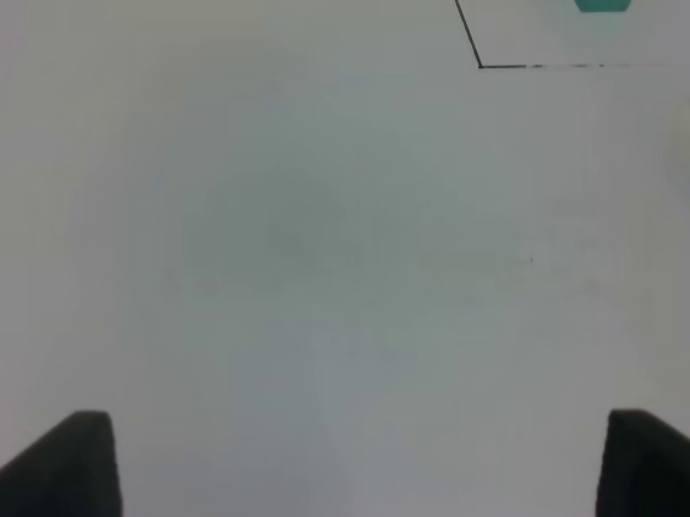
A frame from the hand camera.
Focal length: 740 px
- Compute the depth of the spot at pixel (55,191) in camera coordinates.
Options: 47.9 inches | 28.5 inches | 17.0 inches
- 17.0 inches
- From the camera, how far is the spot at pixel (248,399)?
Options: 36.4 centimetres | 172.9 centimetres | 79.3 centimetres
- 36.4 centimetres
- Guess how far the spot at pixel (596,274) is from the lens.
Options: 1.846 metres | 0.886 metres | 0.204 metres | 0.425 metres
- 0.425 metres
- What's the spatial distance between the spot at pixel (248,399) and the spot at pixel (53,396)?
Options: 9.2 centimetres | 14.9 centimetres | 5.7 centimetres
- 9.2 centimetres
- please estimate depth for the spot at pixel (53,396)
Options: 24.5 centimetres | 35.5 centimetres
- 35.5 centimetres
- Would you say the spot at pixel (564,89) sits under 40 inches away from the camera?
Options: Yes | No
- Yes
